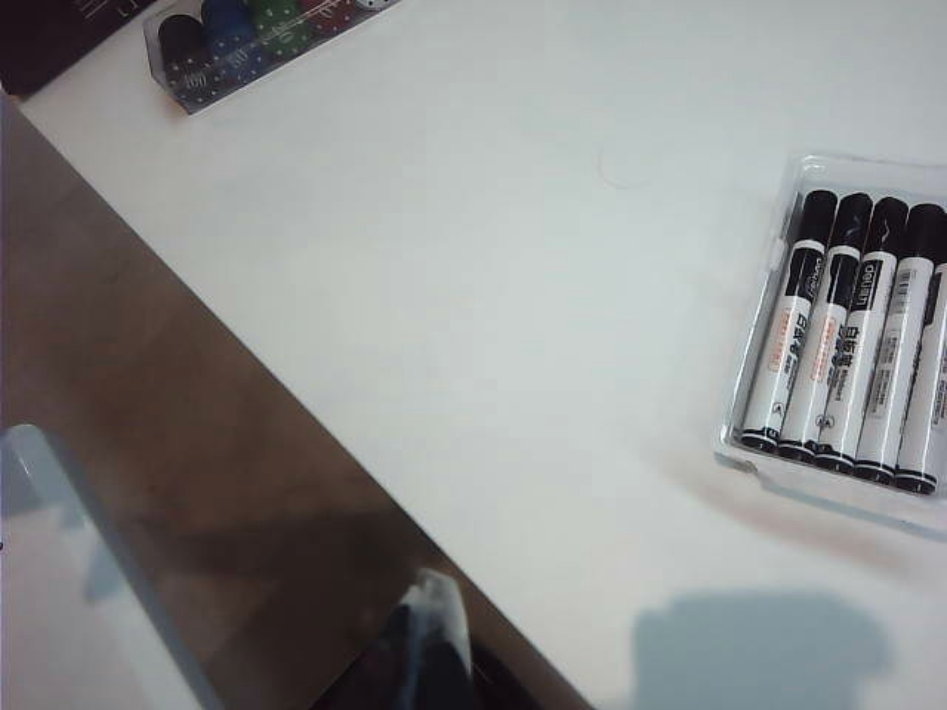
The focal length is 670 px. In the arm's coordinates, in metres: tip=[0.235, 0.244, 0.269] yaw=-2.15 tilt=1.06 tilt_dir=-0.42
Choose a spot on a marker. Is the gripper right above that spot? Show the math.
Marker: pixel (777, 366)
Going straight down, the gripper lands at: (611, 686)
Error right in the picture ≈ 0.089 m
Error up in the picture ≈ 0.135 m
Picture right, in the arm's axes = (cos(yaw), sin(yaw)) = (cos(-2.15), sin(-2.15)) = (-0.547, -0.837)
Picture up, in the arm's axes = (-sin(yaw), cos(yaw)) = (0.837, -0.547)
Move = error right × picture right + error up × picture up = 0.089 × (-0.547, -0.837) + 0.135 × (0.837, -0.547) = (0.064, -0.148) m
Goal = tip + move = (0.235, 0.244) + (0.064, -0.148) = (0.299, 0.096) m
Distance to move = √(0.064² + (-0.148)²) = 0.161 m
Lined up (within 0.02 m)? 0.161 ≥ 0.02, so no
